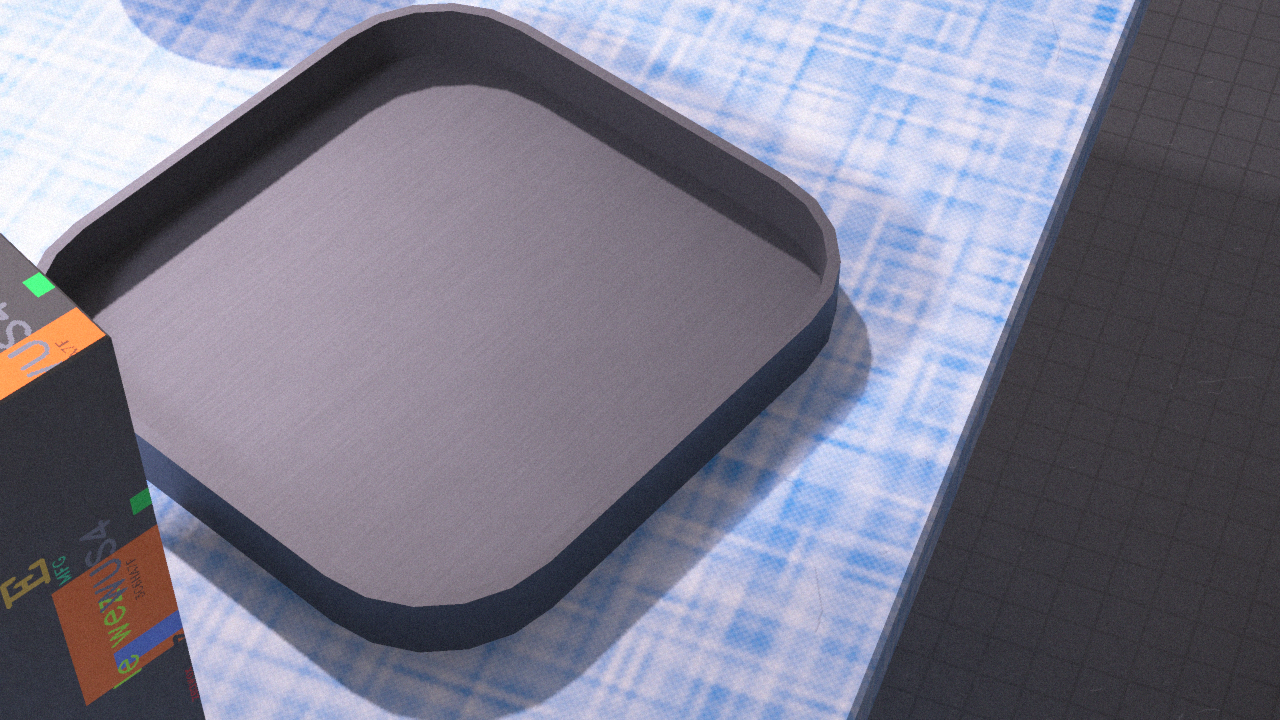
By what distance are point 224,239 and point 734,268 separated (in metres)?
0.176

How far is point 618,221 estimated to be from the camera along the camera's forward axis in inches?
33.29

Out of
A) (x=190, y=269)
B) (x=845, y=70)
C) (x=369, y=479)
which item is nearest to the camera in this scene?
(x=369, y=479)

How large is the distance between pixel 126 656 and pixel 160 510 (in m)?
0.150

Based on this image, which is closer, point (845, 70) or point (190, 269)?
point (190, 269)

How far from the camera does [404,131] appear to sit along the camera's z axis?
0.875 meters

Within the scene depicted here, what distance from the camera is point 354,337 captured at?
81.0 centimetres

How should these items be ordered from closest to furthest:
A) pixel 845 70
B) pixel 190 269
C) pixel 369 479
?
pixel 369 479 → pixel 190 269 → pixel 845 70

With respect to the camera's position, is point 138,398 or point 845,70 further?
point 845,70

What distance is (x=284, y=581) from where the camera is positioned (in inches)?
29.37

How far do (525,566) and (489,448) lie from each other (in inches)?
2.62

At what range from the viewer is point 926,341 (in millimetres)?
813

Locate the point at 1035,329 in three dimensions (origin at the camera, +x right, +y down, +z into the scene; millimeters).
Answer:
(264, -20, 1624)

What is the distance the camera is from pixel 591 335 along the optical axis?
81.1 cm

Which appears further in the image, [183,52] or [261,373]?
[183,52]

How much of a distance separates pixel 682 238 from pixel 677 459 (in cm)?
10.9

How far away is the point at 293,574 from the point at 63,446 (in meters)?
0.190

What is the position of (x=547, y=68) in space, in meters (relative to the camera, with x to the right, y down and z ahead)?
(-0.034, -0.106, 0.882)

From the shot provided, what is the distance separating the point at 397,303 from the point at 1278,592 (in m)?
0.830

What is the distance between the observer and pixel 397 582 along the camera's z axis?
2.444ft

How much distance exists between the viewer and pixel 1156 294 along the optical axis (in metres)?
1.645

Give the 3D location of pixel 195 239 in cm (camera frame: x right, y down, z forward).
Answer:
(-15.4, -4.2, 84.0)

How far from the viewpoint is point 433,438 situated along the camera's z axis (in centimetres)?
78.2
